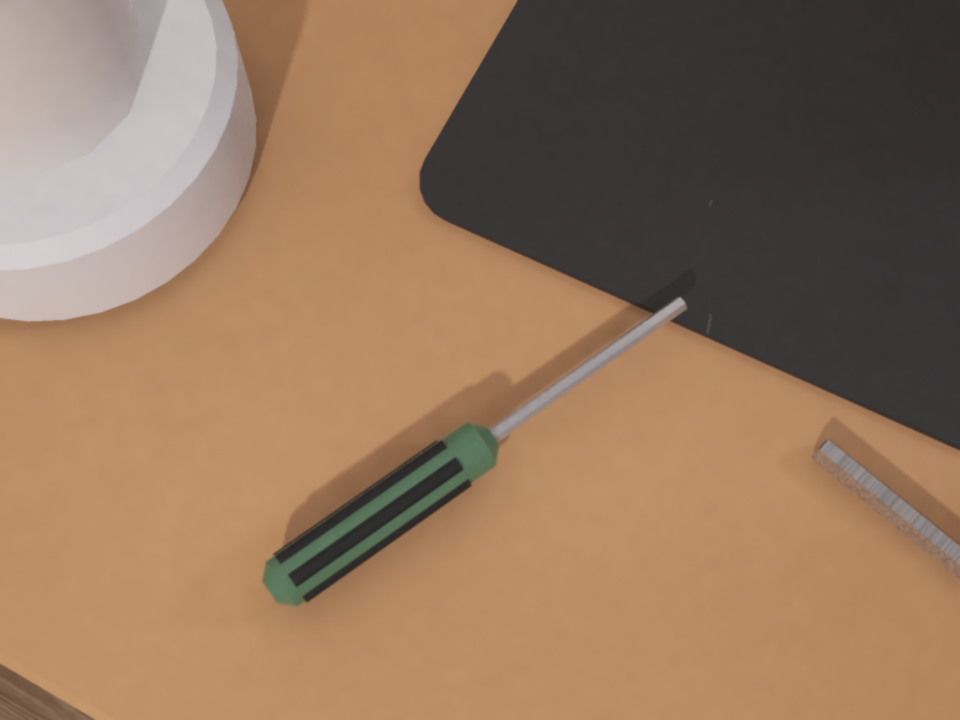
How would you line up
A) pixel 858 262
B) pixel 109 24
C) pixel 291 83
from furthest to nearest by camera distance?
pixel 291 83 → pixel 858 262 → pixel 109 24

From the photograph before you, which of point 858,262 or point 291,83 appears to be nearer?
point 858,262

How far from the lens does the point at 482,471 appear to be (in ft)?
0.957

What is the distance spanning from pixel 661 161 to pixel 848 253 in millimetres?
49

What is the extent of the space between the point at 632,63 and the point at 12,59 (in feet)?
0.496

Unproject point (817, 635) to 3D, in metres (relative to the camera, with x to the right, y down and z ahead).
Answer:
(0.071, 0.058, 0.289)

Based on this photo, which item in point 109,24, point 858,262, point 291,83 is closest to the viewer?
point 109,24

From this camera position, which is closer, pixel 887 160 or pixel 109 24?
pixel 109 24

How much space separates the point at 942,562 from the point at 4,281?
8.23 inches

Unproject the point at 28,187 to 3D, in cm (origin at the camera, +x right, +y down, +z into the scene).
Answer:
(-9.6, -3.7, 28.9)

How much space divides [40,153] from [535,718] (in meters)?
0.156

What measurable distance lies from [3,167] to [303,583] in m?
0.107

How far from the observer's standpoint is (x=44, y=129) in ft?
0.911

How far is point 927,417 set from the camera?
0.304m

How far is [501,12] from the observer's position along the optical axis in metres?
0.347

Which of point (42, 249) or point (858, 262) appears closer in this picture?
point (42, 249)

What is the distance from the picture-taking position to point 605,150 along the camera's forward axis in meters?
0.329

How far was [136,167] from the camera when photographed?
29.1 cm

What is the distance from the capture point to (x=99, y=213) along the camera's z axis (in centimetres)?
28.7

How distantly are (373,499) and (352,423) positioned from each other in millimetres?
26

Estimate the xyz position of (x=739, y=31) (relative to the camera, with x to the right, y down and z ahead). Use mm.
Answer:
(65, -82, 342)

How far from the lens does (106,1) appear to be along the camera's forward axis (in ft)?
0.891

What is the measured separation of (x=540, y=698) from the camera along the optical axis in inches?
11.18
